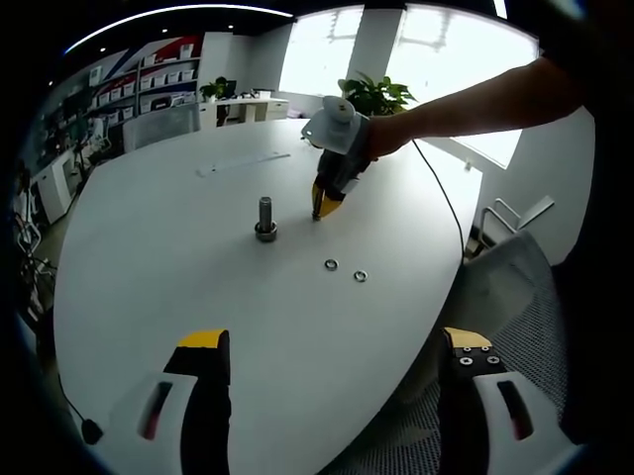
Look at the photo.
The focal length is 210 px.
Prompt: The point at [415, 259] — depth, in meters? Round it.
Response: 0.35 meters

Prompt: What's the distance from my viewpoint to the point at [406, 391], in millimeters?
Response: 177 millimeters

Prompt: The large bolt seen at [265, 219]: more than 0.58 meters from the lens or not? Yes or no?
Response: no

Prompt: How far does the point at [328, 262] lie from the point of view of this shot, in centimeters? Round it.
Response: 31 centimeters

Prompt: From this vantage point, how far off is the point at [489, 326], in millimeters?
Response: 206 millimeters

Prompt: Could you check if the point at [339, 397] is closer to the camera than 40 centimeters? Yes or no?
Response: yes

